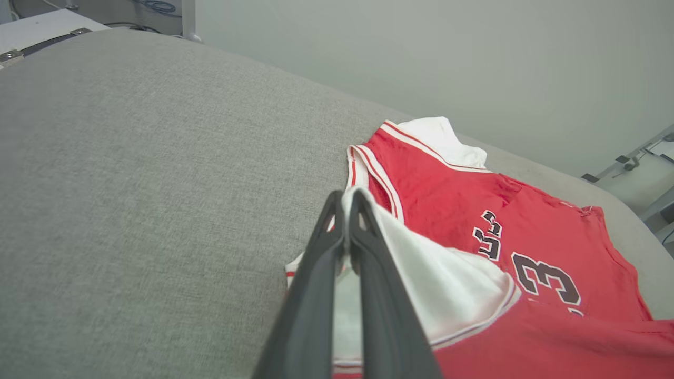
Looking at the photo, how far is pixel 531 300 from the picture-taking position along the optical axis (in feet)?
0.779

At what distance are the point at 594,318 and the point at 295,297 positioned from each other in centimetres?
34.7

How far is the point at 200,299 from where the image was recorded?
15.6 cm

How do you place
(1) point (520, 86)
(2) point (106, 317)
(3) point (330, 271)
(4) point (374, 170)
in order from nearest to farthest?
(3) point (330, 271), (2) point (106, 317), (4) point (374, 170), (1) point (520, 86)

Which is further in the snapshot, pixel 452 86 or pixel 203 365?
pixel 452 86

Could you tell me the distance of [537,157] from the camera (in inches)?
28.86

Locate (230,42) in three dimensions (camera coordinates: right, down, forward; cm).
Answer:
(-24.4, -31.7, 58.2)

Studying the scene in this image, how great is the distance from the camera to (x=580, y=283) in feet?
0.899

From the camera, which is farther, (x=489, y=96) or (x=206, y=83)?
(x=489, y=96)

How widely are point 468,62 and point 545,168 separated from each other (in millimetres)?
276

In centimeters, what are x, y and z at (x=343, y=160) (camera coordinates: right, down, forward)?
(0.8, -2.1, 27.4)

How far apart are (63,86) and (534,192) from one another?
0.575 meters

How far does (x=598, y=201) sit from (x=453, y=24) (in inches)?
17.60

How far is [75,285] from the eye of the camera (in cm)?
13.9

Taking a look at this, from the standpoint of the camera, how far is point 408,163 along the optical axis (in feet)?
0.976

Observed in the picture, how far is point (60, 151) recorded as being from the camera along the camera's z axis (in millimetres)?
185

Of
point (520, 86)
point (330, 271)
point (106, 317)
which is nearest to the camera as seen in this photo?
point (330, 271)

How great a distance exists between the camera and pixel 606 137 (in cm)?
66.3

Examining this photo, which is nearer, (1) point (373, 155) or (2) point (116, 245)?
(2) point (116, 245)

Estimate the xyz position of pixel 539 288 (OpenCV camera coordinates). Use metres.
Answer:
(0.204, 0.109, 0.250)

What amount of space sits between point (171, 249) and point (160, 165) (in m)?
0.075

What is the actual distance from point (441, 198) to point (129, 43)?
41.9 cm

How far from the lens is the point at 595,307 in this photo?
25.9 cm
